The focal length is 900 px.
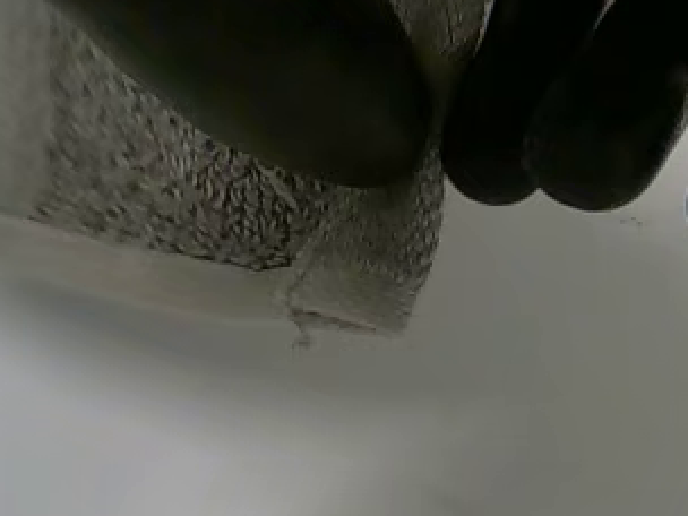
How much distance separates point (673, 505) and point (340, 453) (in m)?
0.07

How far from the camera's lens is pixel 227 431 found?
0.19 metres

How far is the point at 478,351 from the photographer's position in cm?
20.1

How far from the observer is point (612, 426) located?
0.19m

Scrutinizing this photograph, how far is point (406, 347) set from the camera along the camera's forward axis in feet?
0.66

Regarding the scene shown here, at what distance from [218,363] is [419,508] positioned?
0.173 ft

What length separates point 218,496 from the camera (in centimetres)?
18.3

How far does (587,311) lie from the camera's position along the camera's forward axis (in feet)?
0.68

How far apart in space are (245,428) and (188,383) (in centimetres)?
1.6

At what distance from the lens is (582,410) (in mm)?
195

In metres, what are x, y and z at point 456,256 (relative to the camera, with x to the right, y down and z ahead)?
(0.027, 0.000, 0.213)

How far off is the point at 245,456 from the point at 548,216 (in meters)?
0.09

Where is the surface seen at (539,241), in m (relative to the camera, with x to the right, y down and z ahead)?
(0.048, -0.004, 0.216)

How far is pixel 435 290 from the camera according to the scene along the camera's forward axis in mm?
208

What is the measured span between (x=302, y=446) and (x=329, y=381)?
0.02 meters

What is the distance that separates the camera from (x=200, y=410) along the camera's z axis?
19.1 centimetres

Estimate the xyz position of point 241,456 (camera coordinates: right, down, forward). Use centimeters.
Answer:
(-2.1, 4.1, 18.7)
